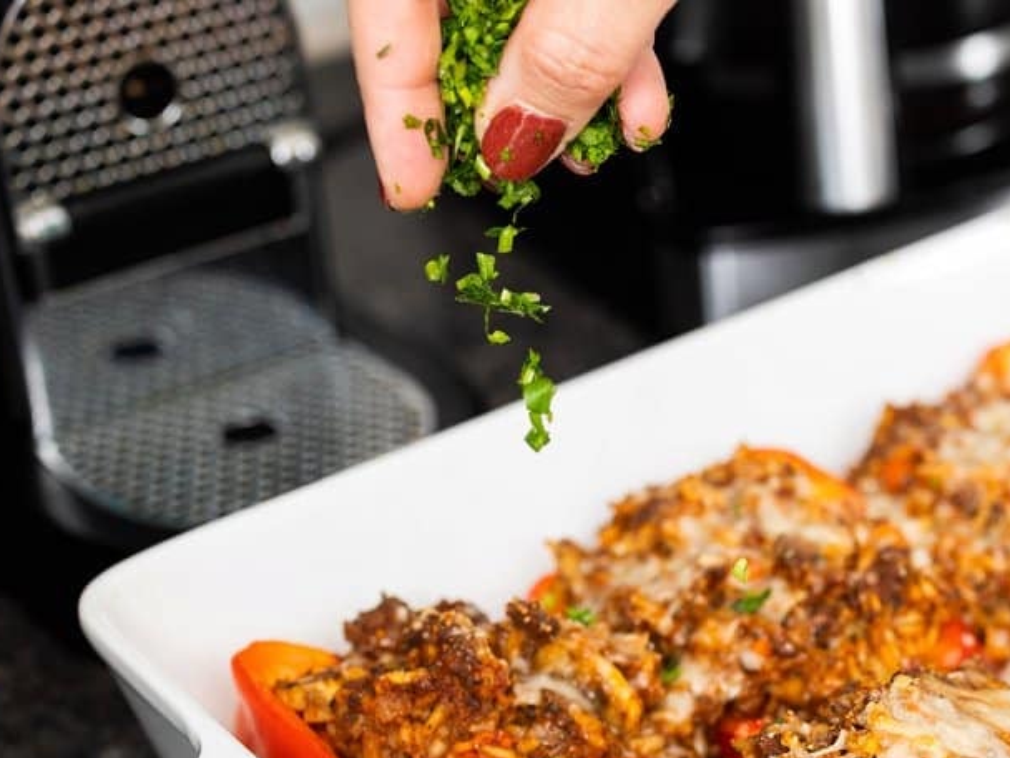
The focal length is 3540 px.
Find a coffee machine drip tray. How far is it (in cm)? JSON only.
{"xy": [200, 398], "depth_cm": 83.4}
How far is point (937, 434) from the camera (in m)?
0.80
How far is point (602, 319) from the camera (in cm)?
92.3
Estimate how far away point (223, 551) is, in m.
0.72
